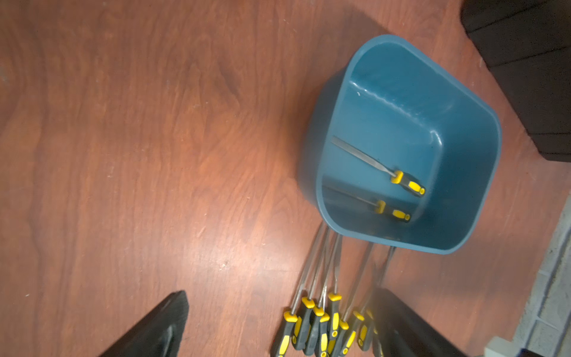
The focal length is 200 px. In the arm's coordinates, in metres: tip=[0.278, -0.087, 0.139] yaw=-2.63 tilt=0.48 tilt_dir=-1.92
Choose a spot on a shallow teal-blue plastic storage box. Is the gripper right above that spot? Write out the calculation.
Shallow teal-blue plastic storage box: at (393, 104)
Where the gripper would land: (237, 212)
Error right in the image ≈ 0.201 m
Error up in the image ≈ 0.114 m
Image right, in the arm's axes = (cos(yaw), sin(yaw)) = (cos(-2.63), sin(-2.63)) = (-0.872, -0.490)
Image up, in the arm's axes = (-sin(yaw), cos(yaw)) = (0.490, -0.872)
Move = error right × image right + error up × image up = 0.201 × (-0.872, -0.490) + 0.114 × (0.490, -0.872) = (-0.119, -0.198) m
New position = tip + move = (0.278, -0.087) + (-0.119, -0.198) = (0.159, -0.285) m
Distance to move = √((-0.119)² + (-0.198)²) = 0.231 m
Lined up (within 0.02 m)? 0.231 ≥ 0.02, so no
